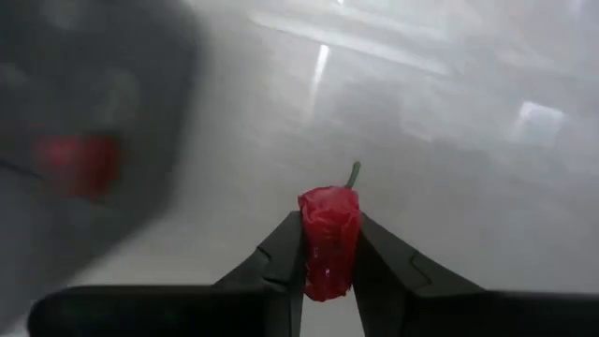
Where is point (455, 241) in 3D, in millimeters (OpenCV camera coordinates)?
(75, 34, 147)

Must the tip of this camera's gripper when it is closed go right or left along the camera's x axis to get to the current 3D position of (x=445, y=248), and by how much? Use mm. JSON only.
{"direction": "right", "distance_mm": 60}

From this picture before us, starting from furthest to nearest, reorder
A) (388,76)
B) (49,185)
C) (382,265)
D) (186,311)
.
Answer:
1. (49,185)
2. (388,76)
3. (382,265)
4. (186,311)

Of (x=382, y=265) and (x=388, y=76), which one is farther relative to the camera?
(x=388, y=76)

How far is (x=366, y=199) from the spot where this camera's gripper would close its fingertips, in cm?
4.8

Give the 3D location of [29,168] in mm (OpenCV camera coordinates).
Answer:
(-168, -1, 186)

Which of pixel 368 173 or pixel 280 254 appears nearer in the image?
pixel 280 254

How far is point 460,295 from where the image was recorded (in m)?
0.045

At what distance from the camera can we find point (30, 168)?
0.186 meters

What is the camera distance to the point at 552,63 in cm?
12.6

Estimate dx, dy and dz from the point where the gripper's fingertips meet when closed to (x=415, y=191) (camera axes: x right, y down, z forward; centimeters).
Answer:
(4.4, -0.9, 3.7)

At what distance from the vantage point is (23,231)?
0.198m

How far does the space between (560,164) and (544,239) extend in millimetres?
35

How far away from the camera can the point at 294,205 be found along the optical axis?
0.159 meters

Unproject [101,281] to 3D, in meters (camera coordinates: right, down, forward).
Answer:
(-0.129, 0.071, 0.194)

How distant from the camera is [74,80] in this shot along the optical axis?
0.551ft

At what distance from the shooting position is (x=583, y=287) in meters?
0.140

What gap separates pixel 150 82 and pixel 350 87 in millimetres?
104

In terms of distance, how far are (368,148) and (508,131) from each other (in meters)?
0.061

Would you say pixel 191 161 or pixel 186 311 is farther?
pixel 191 161

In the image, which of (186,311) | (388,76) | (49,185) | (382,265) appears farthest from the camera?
(49,185)

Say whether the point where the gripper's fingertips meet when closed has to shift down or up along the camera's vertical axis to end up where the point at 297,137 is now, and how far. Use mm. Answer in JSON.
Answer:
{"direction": "up", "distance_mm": 35}

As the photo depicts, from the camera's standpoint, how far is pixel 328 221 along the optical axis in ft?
0.300

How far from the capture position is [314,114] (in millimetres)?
148

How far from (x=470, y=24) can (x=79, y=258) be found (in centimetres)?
25.4

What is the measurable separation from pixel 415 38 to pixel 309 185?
0.083 metres

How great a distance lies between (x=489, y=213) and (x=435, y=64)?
74 mm
